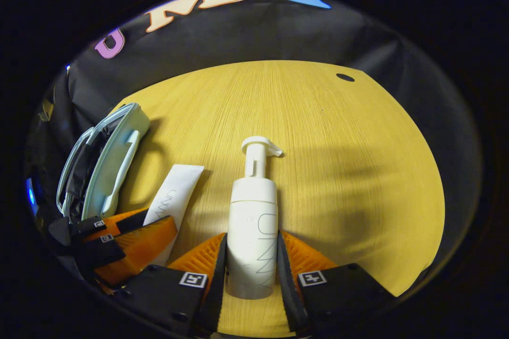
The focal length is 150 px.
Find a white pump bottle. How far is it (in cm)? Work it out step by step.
Position in the image: (254, 208)
Opposite edges: (229, 216), (277, 219)
Apparent span = √((277 - 229)² + (219 - 216)²) = 48 px
Real span ≈ 4.3 cm
Depth = focal length × real span / apparent span = 150 × 4.3 / 48 = 13.4 cm
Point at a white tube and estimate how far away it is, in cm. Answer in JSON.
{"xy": [169, 202], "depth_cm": 15.2}
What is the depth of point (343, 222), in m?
0.140
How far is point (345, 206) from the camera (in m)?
0.147
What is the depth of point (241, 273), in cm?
10.1
